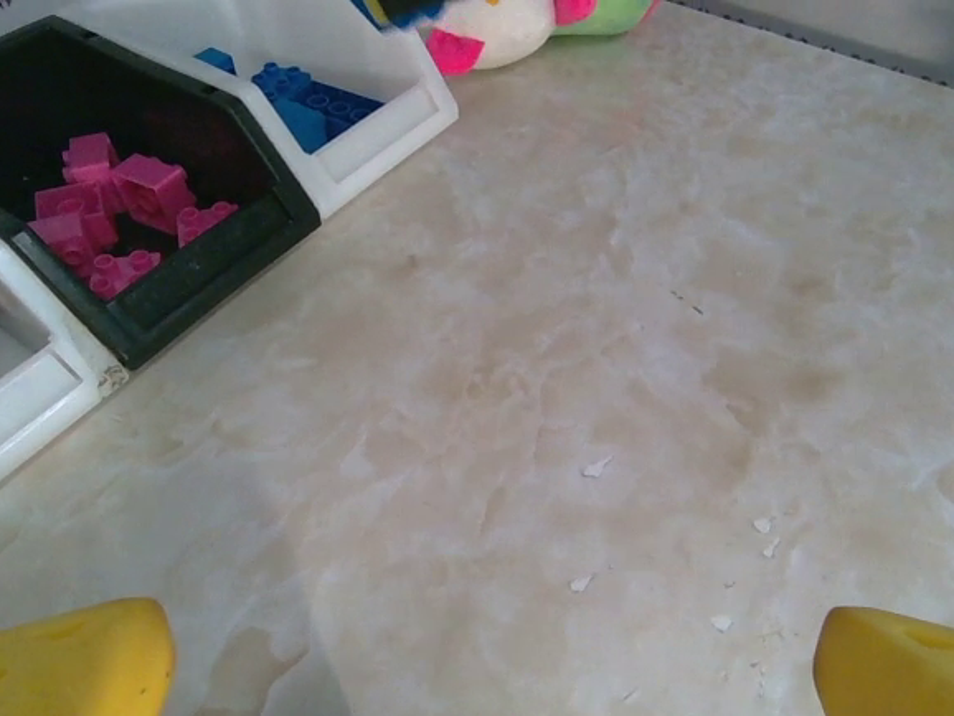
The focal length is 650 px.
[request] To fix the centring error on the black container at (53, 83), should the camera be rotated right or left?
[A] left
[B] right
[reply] A
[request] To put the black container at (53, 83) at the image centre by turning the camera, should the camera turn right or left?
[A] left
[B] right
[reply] A
